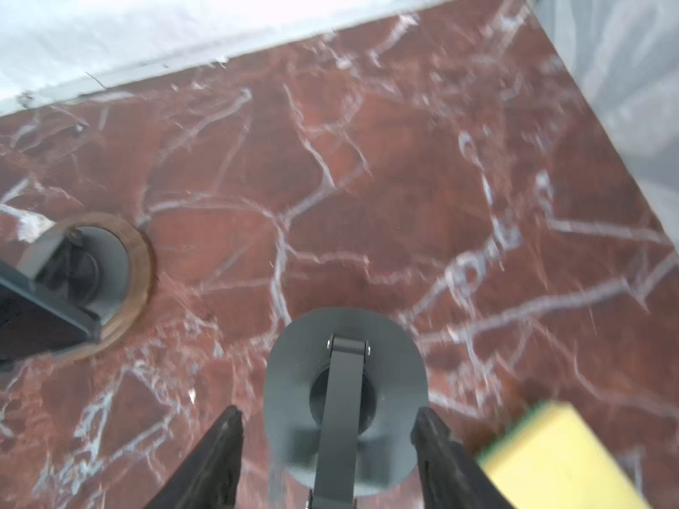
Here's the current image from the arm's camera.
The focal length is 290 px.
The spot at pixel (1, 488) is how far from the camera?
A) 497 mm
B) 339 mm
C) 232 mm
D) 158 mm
D)
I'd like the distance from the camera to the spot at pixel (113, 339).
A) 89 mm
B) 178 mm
B)
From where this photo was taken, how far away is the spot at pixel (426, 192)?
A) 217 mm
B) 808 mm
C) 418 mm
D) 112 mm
A)
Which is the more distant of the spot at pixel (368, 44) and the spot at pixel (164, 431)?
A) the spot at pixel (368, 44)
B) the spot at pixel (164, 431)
A)
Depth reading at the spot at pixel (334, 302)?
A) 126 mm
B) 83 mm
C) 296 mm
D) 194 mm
D)
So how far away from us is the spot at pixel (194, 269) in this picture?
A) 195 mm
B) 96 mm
A)
